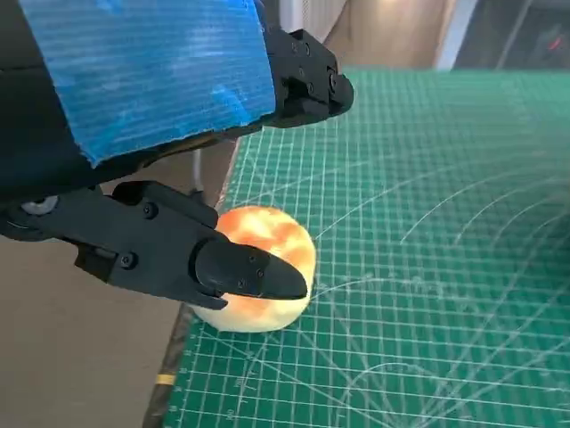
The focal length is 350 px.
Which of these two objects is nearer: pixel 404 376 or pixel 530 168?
pixel 404 376

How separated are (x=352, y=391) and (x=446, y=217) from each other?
14.9cm

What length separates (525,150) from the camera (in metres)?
0.310

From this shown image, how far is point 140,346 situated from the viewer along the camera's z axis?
212 mm

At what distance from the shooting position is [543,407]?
186 mm

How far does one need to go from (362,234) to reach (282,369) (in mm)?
111

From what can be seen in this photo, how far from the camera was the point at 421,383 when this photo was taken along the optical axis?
195 millimetres

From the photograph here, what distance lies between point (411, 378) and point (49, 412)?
0.202 meters

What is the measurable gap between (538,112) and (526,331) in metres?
0.241

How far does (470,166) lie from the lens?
29.9 centimetres

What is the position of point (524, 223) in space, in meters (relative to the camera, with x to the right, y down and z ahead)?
(0.181, 0.005, 0.261)

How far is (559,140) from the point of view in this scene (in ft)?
1.040

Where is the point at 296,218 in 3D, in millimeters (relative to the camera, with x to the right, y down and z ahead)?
(9, 1, 268)

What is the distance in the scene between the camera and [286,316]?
0.612 ft

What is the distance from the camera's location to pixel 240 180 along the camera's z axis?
0.293 meters

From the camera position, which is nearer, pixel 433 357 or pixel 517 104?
pixel 433 357

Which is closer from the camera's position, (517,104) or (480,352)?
(480,352)

